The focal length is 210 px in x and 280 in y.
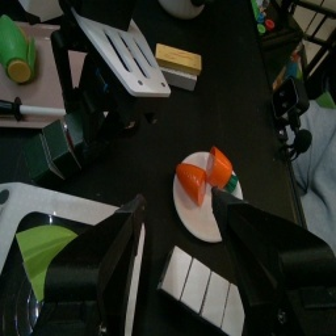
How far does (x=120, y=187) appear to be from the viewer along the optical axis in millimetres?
309

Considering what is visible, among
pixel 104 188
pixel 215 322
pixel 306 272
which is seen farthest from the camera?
pixel 104 188

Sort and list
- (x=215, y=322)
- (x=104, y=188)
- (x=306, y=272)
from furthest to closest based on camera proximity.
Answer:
(x=104, y=188) > (x=215, y=322) > (x=306, y=272)

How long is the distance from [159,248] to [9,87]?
30.6 centimetres

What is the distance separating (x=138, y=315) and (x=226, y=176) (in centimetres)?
18.3

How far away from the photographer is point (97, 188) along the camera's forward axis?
0.302 meters

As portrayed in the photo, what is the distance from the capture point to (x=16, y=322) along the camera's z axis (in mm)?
221

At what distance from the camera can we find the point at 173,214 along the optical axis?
30.8cm

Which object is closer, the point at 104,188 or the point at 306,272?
the point at 306,272

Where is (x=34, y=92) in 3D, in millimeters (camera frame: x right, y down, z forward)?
(-218, -94, 332)

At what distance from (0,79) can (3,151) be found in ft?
0.330

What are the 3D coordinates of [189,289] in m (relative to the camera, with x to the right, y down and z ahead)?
(0.023, 0.101, 0.229)

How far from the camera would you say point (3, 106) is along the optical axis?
0.961ft

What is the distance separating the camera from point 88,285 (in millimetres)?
62

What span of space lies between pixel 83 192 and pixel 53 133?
0.074 metres

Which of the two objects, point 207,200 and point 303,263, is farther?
point 207,200

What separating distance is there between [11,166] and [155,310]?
0.827 feet

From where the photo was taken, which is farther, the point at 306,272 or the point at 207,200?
the point at 207,200

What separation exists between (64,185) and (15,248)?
0.084 metres

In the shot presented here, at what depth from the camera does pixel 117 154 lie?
32.6 centimetres

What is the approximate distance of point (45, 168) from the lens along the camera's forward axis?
256 millimetres

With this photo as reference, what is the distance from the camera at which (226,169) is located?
0.984ft

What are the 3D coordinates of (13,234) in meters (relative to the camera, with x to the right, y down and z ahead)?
(-0.176, 0.055, 0.231)
